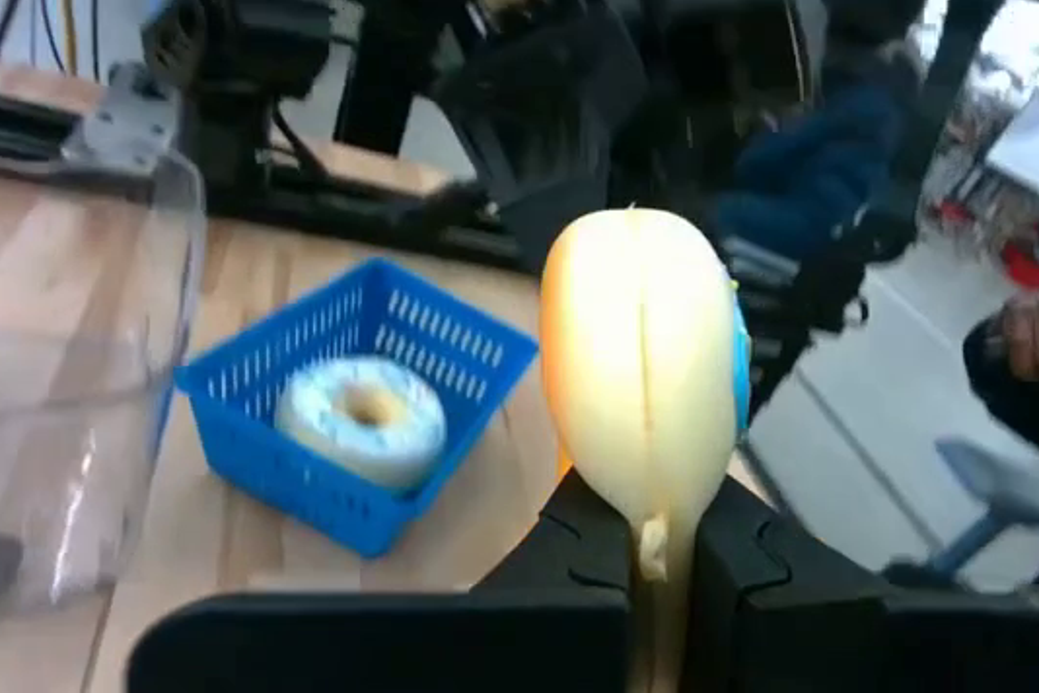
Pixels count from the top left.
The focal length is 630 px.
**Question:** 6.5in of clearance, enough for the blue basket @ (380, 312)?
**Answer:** Yep.

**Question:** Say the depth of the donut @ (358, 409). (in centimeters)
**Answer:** 31.4cm, roughly.

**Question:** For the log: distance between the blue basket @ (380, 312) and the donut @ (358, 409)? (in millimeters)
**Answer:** approx 81mm

